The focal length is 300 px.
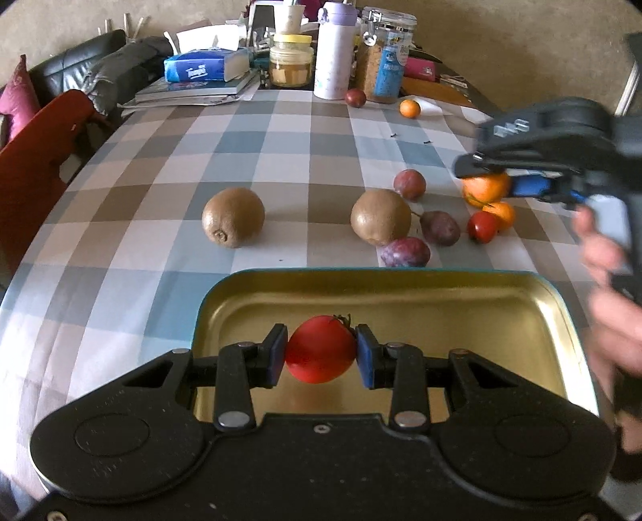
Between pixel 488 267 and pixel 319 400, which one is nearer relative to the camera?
pixel 319 400

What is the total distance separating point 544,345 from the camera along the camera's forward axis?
0.712 feet

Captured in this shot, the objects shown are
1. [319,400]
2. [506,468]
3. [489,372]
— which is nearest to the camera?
[506,468]

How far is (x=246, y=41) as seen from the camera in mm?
663

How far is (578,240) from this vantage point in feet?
1.073

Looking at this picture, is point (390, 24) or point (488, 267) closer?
point (488, 267)

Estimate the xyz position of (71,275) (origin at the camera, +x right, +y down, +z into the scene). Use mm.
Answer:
(-254, 14, 221)

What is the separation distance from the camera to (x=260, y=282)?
8.46 inches

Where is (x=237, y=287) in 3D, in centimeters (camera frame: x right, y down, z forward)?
(-6.2, 1.9, 21.1)

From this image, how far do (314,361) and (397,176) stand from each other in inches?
9.55

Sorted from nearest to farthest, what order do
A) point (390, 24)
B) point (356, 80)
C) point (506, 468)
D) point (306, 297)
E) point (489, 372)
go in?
point (506, 468)
point (489, 372)
point (306, 297)
point (390, 24)
point (356, 80)

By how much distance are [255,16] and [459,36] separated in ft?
3.931

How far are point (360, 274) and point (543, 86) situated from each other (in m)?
2.123

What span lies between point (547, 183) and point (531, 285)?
10.0cm

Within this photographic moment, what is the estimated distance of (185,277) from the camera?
237 millimetres

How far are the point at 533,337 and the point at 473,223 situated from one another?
0.132 metres

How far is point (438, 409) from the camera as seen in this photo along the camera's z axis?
0.178 meters

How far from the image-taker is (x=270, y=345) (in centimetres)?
11.4

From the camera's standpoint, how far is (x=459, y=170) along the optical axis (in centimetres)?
20.7

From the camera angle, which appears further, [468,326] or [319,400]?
[468,326]

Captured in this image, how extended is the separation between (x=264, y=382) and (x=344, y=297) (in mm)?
134

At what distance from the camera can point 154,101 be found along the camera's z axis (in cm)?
47.9

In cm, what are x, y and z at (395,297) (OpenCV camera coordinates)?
(5.7, 2.9, 23.5)
